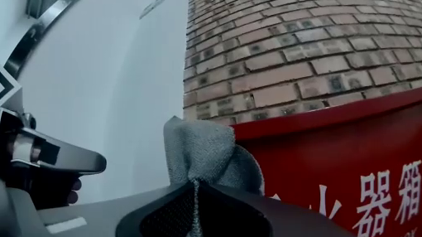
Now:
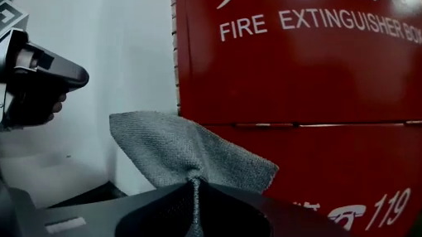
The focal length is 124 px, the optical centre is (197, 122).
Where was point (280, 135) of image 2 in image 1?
moved
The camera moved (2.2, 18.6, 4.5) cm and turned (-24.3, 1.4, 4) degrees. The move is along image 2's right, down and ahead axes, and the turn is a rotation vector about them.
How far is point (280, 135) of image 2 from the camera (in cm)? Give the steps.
Match in image 1: it moved, so can't triangulate
Depth ≈ 8.8 cm
